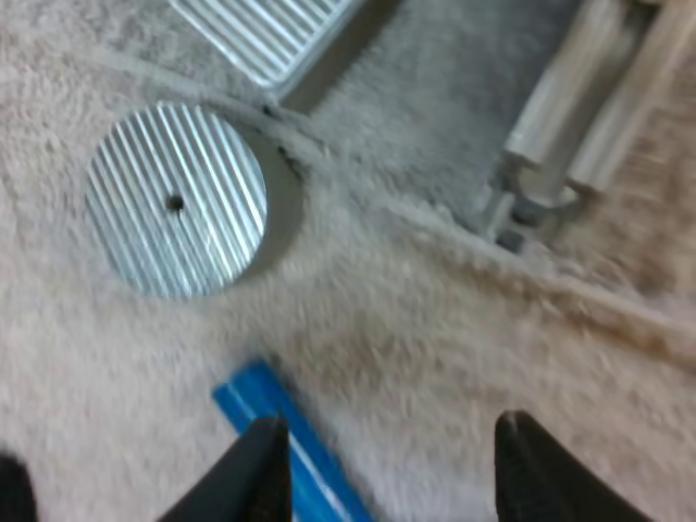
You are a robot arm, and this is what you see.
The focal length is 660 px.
Operator: Determine whether the blue cylinder located at [258, 394] is located at a distance greater than 300 millimeters from the camera.
Robot: no
Operator: Estimate the camera's range to the point at [427, 424]. Answer in millimetres.
Robot: ~191 millimeters
Operator: Is the ribbed round disc located at [176, 198] in excess of 200 millimeters from the lens?
Robot: no
